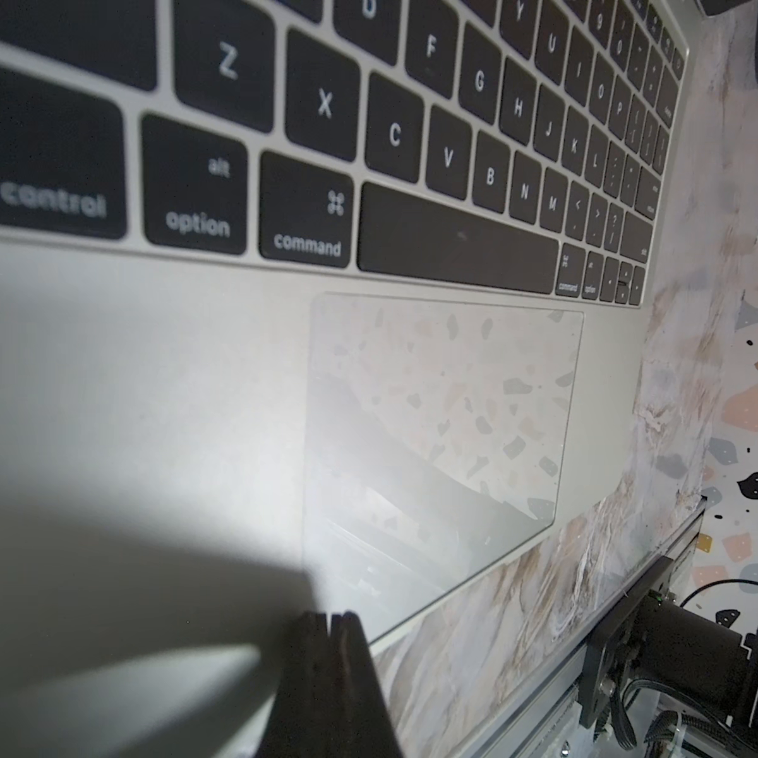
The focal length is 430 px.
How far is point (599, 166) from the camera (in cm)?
15.3
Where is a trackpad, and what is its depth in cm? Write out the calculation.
Pixel: (439, 385)
Edges: (427, 604), (448, 302)
Size in the image = √((448 - 427)² + (604 - 302)²) = 303 px
Actual size ≈ 8.5 cm
Distance = focal length · actual size / size in the image = 430 · 8.5 / 303 = 12.1 cm
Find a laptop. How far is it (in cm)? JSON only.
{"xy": [216, 272], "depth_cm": 6.9}
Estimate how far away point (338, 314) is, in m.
0.088
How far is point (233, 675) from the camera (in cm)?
8.7
